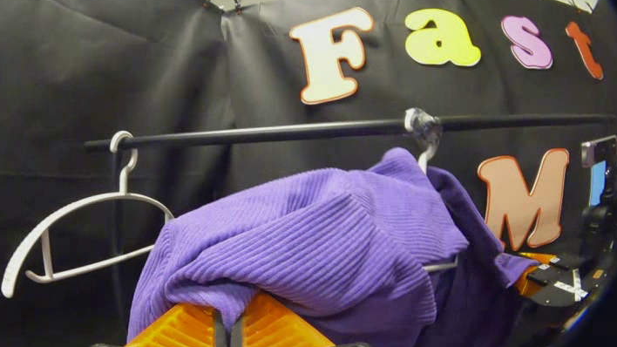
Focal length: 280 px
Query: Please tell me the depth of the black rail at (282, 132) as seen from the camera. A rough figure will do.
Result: 28 cm.
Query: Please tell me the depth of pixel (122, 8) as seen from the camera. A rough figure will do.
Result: 46 cm.
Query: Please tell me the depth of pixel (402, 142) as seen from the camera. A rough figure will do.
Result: 67 cm.
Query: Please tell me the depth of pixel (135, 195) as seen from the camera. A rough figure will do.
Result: 31 cm.
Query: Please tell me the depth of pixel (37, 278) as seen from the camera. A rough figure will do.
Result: 13 cm.
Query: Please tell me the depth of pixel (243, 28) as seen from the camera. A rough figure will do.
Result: 94 cm.
